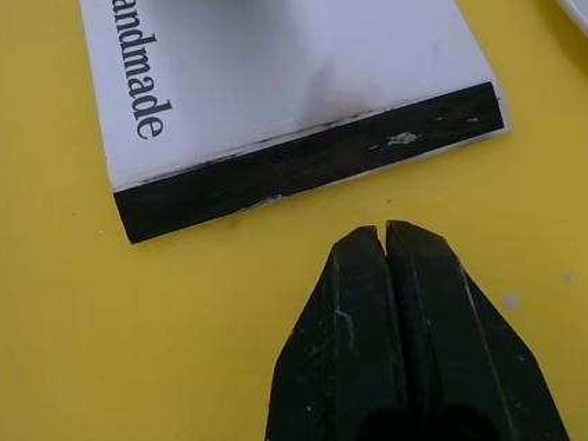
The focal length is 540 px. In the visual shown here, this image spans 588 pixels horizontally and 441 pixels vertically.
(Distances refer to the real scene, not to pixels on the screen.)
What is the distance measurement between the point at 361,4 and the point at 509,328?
0.088 meters

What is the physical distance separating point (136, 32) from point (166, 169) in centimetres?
3.8

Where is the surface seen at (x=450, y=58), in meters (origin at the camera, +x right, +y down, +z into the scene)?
(0.036, -0.037, 0.120)

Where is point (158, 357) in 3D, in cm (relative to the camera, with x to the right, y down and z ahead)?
(-2.6, 2.6, 10.7)

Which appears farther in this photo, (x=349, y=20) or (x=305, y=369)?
(x=349, y=20)

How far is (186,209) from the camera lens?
11.5 cm

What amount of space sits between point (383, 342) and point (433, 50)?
7.9 cm

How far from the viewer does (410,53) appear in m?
0.121

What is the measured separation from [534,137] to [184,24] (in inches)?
3.38

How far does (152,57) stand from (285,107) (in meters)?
0.034

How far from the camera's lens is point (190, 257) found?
0.113 m

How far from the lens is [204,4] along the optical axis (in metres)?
0.130

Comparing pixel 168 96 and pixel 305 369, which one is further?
pixel 168 96

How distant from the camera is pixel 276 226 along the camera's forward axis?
11.4 centimetres

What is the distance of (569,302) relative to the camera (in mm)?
104

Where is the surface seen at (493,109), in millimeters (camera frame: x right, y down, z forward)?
(44, -25, 117)

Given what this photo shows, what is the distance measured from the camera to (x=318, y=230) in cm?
11.3

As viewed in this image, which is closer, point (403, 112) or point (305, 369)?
point (305, 369)

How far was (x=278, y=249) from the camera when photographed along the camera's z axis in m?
0.112

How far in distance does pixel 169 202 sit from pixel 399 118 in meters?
0.052

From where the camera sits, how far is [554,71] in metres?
0.122
